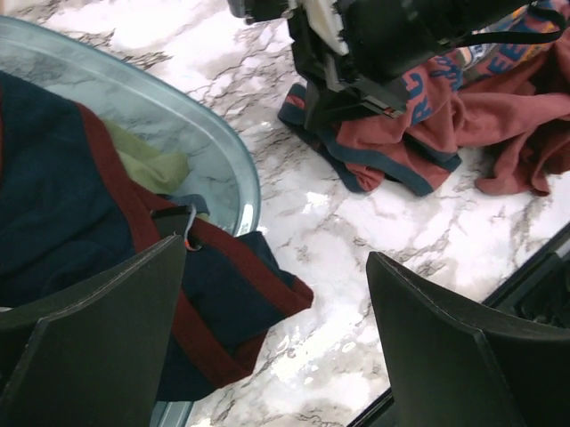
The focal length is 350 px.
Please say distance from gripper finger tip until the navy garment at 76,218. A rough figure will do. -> roughly 15cm
